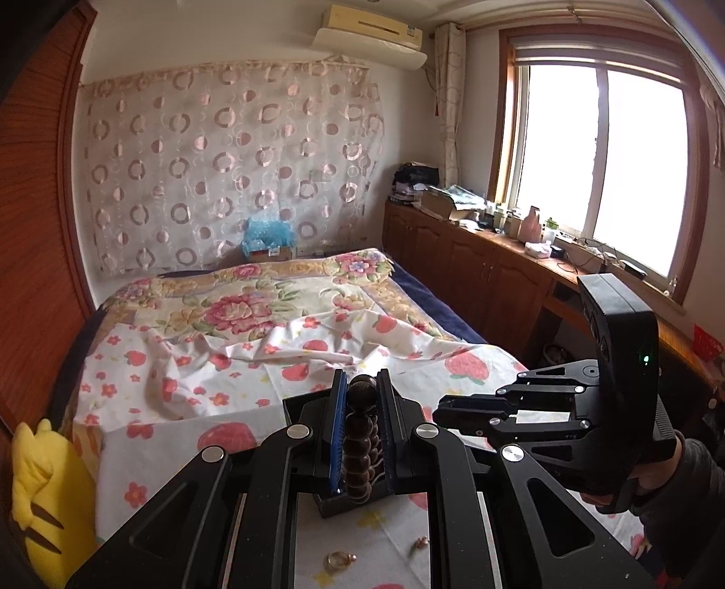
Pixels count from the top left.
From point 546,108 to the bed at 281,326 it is 213 centimeters.
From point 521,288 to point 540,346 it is 42 centimeters.
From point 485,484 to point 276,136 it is 207 centimeters.
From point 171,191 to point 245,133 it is 64 centimeters.
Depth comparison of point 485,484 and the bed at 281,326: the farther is the bed at 281,326.
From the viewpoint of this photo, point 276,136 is 160 centimeters away.
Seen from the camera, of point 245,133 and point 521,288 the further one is point 245,133.
